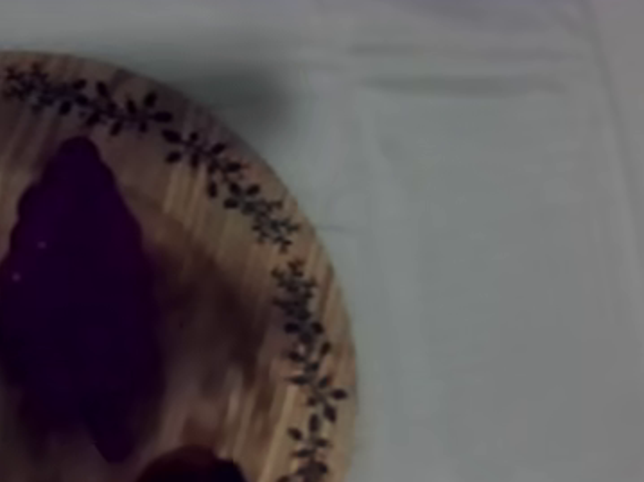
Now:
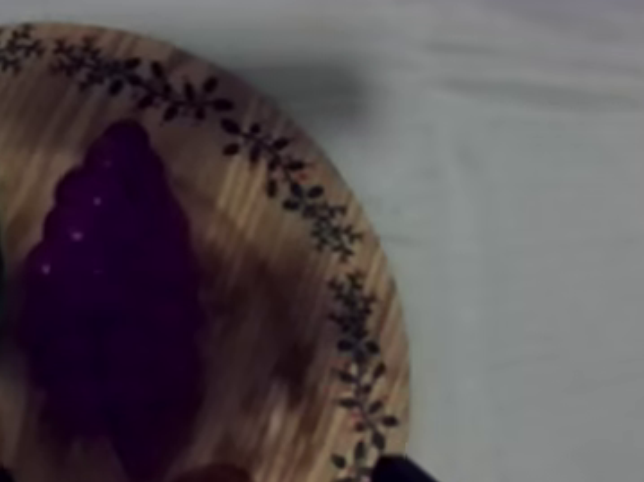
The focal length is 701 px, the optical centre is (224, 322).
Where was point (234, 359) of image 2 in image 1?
[190, 347]
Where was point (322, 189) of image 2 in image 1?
[258, 186]
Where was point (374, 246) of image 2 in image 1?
[310, 236]
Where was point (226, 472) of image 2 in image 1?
[194, 452]
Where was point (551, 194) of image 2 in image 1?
[473, 175]
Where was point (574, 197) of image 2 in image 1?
[496, 176]
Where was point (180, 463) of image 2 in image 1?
[150, 447]
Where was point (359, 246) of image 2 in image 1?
[297, 236]
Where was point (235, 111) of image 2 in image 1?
[175, 122]
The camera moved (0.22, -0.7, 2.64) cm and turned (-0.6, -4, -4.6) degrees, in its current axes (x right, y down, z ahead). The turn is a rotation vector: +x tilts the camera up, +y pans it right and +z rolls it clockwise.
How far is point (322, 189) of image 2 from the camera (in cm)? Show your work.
Same point in image 1: (258, 186)
Lens distortion: small
Without the rotation = (258, 186) rotated by (0.6, 4, 4.6) degrees = (319, 183)
Shift in y = 183 − 189 = -6 px, too small to triangulate
Depth ≈ 28.3 cm
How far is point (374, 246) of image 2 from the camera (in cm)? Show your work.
Same point in image 1: (310, 236)
Lens distortion: small
Without the rotation = (310, 236) rotated by (0.6, 4, 4.6) degrees = (367, 237)
Shift in y = 237 − 246 = -9 px, too small to triangulate
Depth ≈ 28.7 cm
